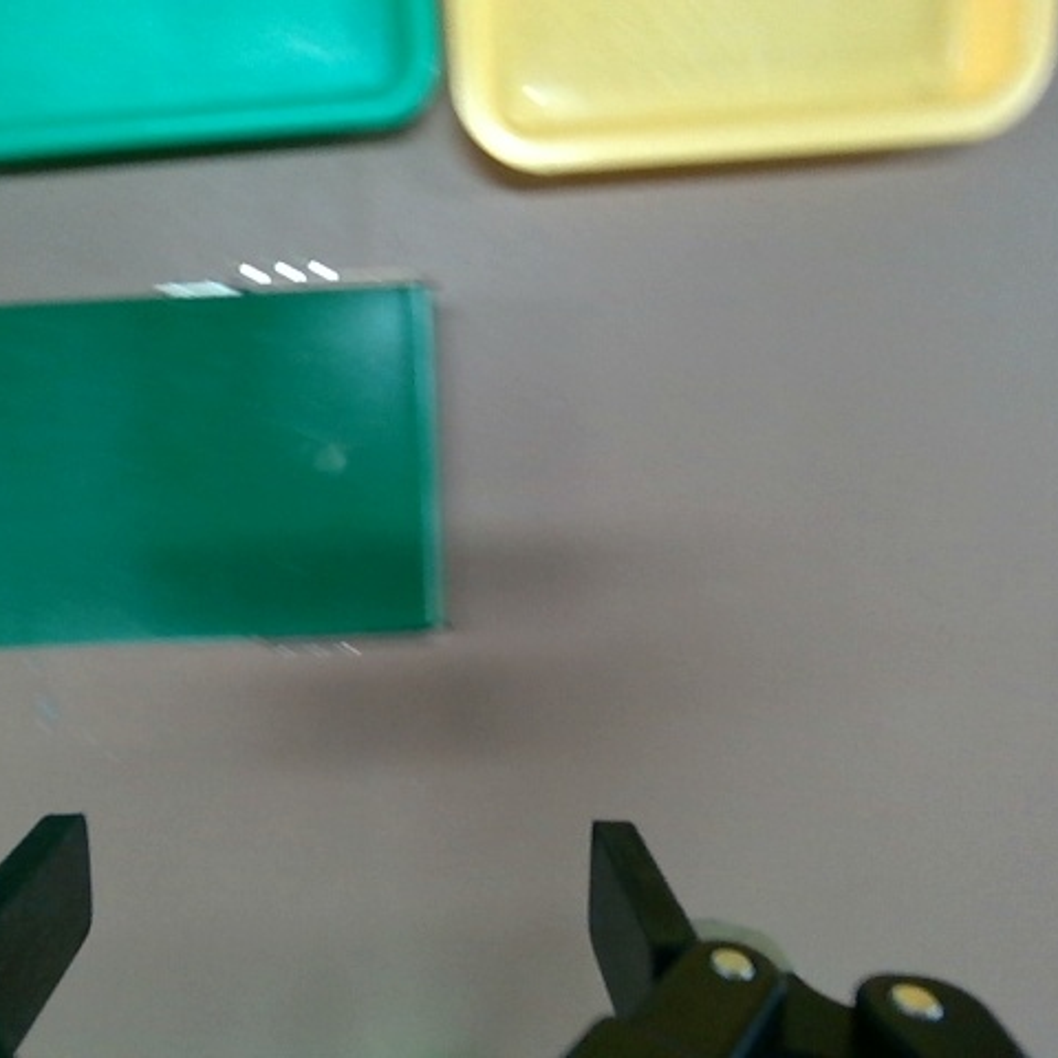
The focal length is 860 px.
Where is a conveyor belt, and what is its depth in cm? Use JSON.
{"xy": [69, 474], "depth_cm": 36.5}
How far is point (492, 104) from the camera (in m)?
0.377
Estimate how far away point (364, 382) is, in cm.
36.0
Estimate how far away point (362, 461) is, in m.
0.367
